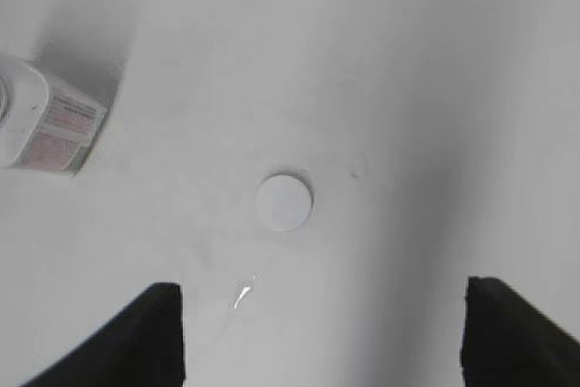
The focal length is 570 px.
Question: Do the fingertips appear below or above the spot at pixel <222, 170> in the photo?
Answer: Below.

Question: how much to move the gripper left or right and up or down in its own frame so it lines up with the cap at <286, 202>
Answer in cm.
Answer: 2.2 cm to the left; 8.7 cm down.

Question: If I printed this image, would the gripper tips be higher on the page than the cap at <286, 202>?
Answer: No.

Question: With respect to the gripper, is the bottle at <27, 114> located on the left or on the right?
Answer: Left.

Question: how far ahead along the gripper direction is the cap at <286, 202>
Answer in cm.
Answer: Around 25.6 cm.

